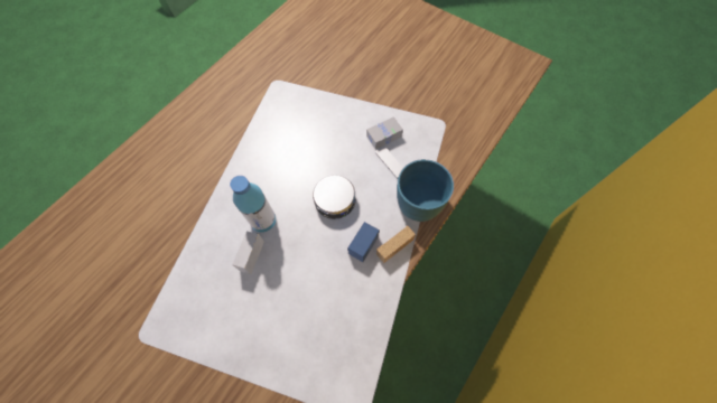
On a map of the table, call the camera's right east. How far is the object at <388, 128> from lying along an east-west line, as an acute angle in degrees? 29
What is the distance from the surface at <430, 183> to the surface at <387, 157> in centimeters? 10.8
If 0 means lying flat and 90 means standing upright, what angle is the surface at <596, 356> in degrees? 90
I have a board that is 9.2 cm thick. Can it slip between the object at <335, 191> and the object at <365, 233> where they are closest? No
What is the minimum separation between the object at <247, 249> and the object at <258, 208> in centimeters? 1.6
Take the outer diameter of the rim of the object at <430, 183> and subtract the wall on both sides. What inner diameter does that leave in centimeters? 9.7
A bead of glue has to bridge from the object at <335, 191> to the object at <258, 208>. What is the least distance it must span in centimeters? 8.0
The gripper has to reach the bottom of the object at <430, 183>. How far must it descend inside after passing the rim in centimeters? 7.3
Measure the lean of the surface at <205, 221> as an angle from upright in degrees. 90
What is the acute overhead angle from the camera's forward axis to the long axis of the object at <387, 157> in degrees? 33
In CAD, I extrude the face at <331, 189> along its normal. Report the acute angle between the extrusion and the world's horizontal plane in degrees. 90
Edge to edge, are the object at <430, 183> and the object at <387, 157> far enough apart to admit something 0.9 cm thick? Yes
